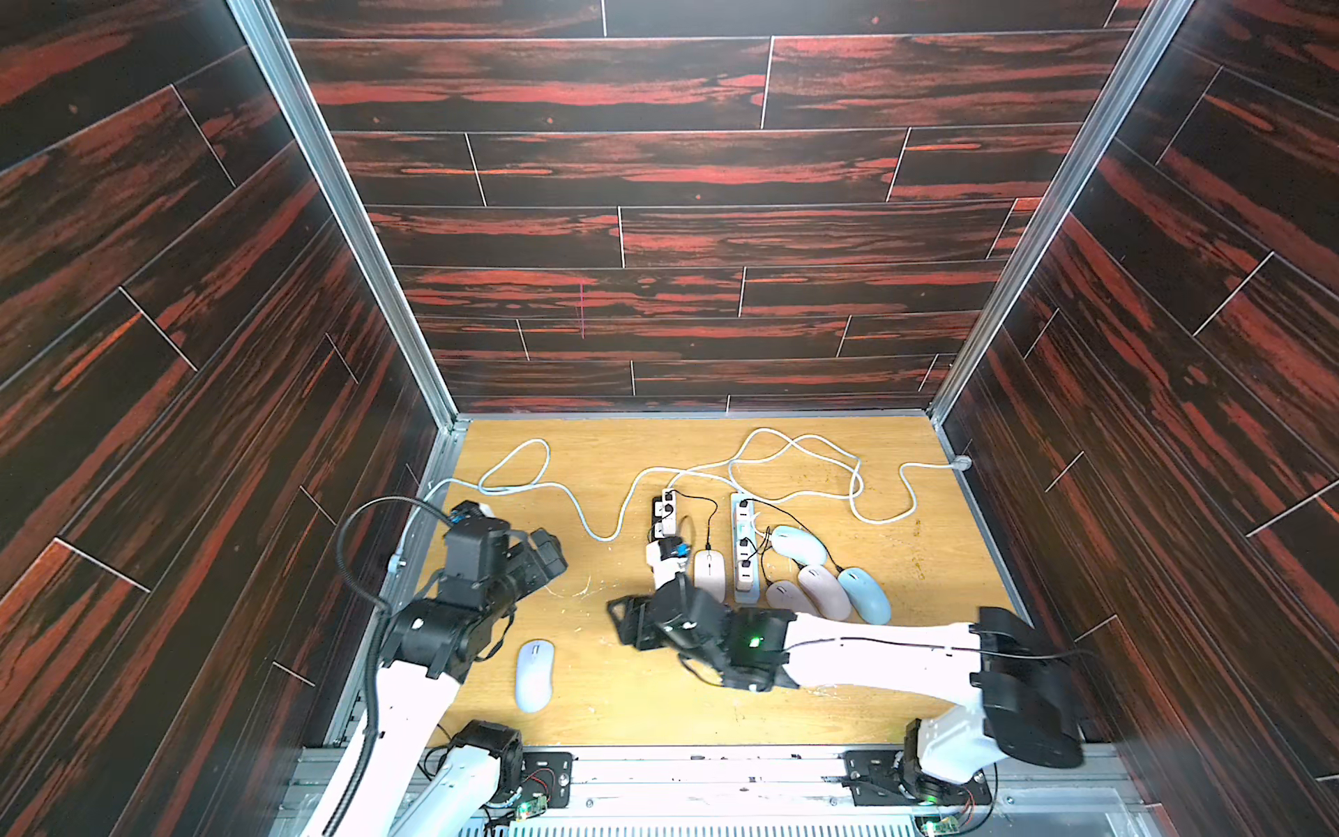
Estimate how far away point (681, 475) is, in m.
1.103
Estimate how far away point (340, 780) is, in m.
0.419
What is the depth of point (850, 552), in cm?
99.5
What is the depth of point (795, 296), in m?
0.991
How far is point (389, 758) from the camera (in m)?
0.429
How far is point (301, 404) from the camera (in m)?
0.778
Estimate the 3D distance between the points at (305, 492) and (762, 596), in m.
0.766
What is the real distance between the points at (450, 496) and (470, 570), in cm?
61.9
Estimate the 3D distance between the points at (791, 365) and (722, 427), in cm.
21.1
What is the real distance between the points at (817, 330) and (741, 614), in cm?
68.6
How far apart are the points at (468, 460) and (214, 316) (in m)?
0.571
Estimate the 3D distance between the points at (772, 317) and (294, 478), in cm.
87.7
